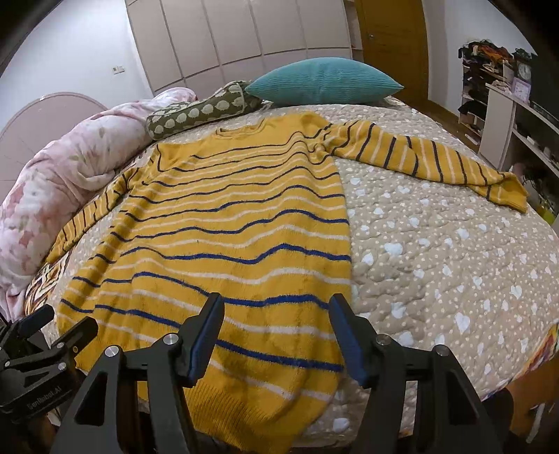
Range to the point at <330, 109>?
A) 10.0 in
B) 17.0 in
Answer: B)
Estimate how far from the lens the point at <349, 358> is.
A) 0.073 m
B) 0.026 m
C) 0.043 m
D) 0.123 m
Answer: A)
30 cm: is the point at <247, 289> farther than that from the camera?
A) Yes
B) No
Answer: B)
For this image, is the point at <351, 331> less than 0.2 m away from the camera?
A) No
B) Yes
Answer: B)
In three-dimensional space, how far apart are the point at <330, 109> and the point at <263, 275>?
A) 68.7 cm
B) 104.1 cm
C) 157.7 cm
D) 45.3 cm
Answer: D)
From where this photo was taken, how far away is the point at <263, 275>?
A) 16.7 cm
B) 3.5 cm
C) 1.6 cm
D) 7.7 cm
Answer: A)
